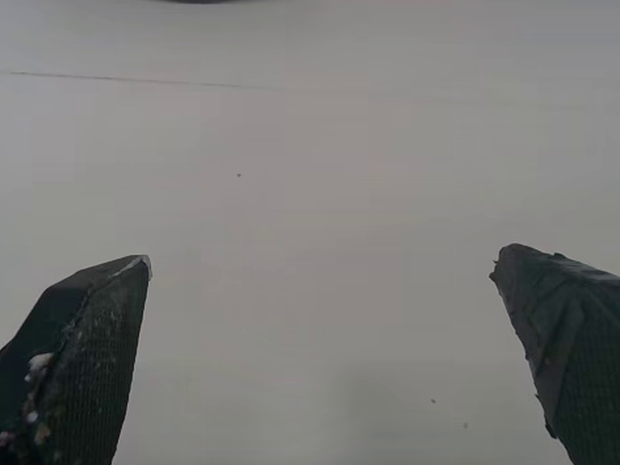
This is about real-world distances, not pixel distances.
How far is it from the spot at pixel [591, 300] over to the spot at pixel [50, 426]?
About 73 millimeters
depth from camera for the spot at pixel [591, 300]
About 75 millimeters
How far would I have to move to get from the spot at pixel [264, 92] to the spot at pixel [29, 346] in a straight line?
About 231 millimeters
